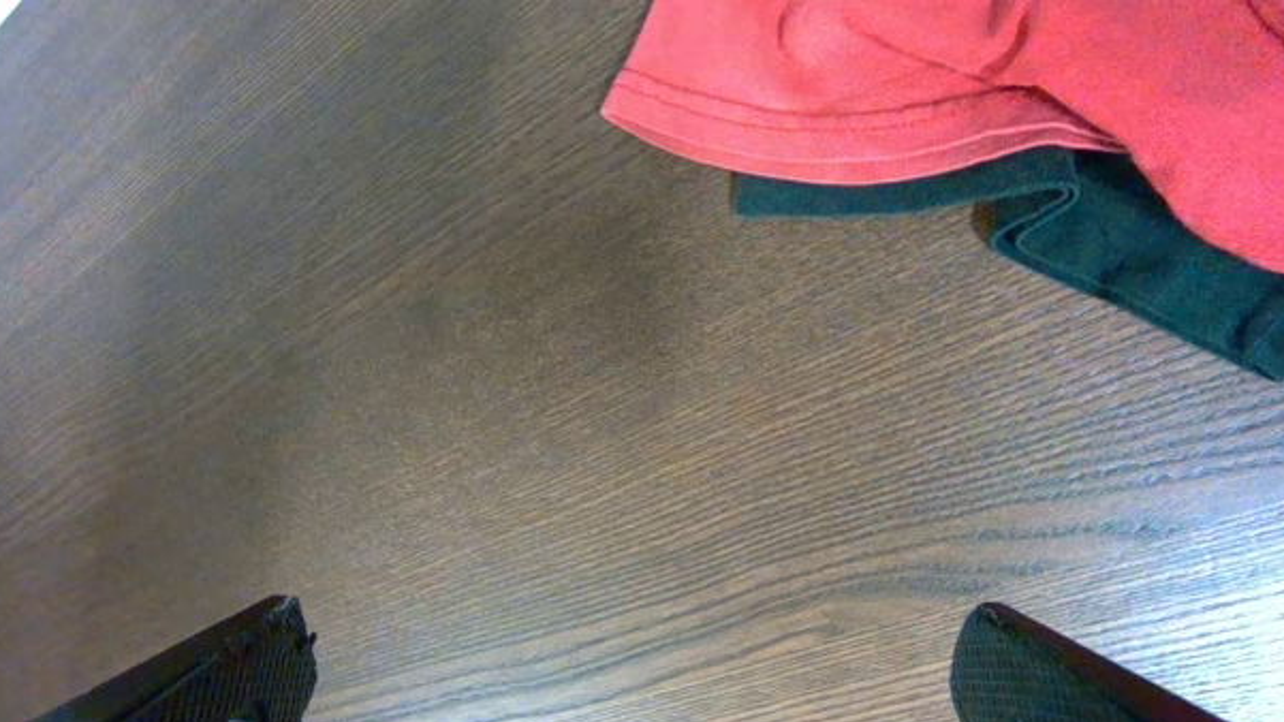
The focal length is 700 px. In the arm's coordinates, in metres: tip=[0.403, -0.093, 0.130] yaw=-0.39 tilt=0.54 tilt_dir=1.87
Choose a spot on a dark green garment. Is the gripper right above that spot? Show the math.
Dark green garment: pixel (1163, 270)
Where the gripper would land: (788, 482)
Gap right in the picture ≈ 0.099 m
Gap up in the picture ≈ 0.062 m
Picture right, in the arm's axes = (cos(yaw), sin(yaw)) = (cos(-0.39), sin(-0.39)) = (0.925, -0.380)
Picture up, in the arm's axes = (-sin(yaw), cos(yaw)) = (0.380, 0.925)
Move = gap right · picture right + gap up · picture up = 0.099 · (0.925, -0.380) + 0.062 · (0.380, 0.925) = (0.115, 0.020) m
Target = tip + move = (0.403, -0.093) + (0.115, 0.020) = (0.518, -0.073) m
Length of the move = √(0.115² + 0.020²) = 0.117 m
Lined up (within 0.02 m)? 0.117 ≥ 0.02, so no
